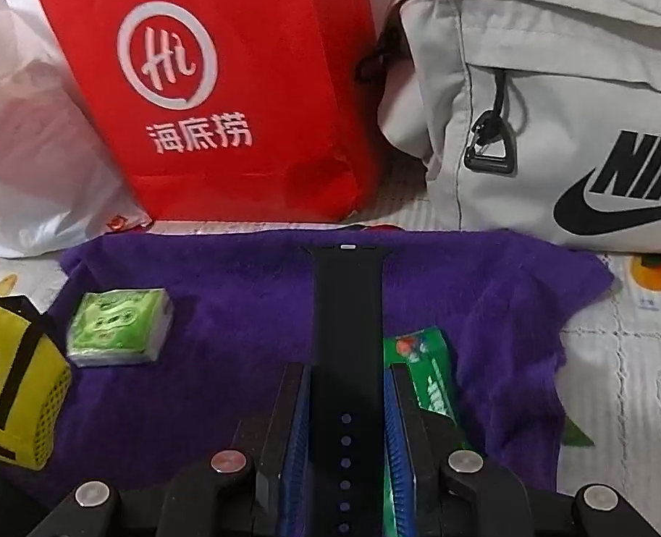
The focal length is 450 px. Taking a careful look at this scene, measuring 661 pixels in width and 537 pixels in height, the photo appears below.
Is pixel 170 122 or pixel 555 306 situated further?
pixel 170 122

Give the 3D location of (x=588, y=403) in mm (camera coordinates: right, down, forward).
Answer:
(139, 74, 205)

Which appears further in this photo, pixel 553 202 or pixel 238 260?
pixel 238 260

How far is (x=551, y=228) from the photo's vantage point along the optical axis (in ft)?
0.850

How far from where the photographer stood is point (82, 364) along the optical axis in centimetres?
28.5

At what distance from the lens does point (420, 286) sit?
26.7cm

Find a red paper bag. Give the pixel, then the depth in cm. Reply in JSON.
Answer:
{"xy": [221, 59], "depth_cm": 26.3}

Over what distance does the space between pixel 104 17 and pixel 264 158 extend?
166mm

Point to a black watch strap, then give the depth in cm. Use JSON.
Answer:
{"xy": [344, 422], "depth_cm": 11.6}

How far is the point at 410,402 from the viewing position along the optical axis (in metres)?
0.102

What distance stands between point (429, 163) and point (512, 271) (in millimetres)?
121

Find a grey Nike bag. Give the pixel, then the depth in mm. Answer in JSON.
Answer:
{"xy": [613, 118], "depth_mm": 205}

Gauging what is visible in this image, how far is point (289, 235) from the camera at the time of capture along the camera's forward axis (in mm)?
293

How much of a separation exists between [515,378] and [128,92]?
32.6 centimetres

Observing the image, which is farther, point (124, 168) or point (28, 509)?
point (124, 168)

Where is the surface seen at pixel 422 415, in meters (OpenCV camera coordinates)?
(0.021, 0.035, 0.099)

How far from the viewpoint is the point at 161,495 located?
0.243 feet

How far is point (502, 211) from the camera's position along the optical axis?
26.7cm

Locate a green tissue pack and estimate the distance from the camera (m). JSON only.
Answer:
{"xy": [117, 326], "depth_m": 0.279}

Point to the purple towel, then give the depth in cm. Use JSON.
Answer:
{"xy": [250, 292], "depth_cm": 30.7}

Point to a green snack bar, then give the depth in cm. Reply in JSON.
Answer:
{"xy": [427, 378], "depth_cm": 22.3}

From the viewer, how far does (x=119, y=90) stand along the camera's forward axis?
0.303 m

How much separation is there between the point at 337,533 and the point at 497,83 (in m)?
0.241
